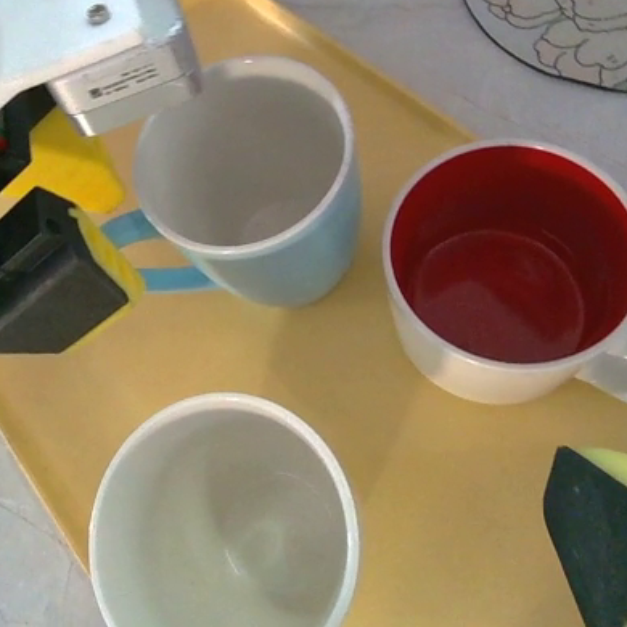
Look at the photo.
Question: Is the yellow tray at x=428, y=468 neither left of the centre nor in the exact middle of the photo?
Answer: Yes

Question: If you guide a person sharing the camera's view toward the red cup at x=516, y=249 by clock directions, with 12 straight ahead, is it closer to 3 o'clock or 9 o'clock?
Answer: 3 o'clock

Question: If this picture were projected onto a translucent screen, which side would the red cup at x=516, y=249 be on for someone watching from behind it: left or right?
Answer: Left

